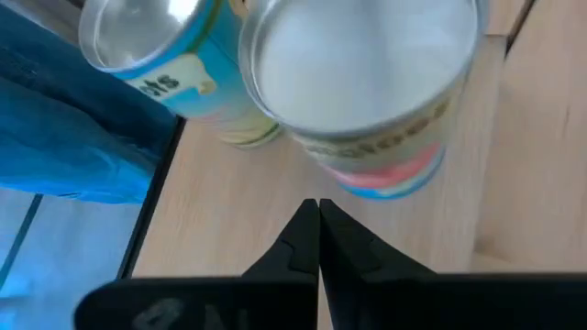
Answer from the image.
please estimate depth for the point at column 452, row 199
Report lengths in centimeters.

It's about 14.7 cm away.

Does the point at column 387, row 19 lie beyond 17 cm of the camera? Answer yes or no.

No.

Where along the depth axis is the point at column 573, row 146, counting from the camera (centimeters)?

Somewhere near 17.2 cm.

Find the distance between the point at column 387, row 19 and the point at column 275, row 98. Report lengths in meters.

0.036 m

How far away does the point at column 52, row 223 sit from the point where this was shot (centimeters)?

145.8 cm or so.

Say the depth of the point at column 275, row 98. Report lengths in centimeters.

Approximately 8.0 cm.

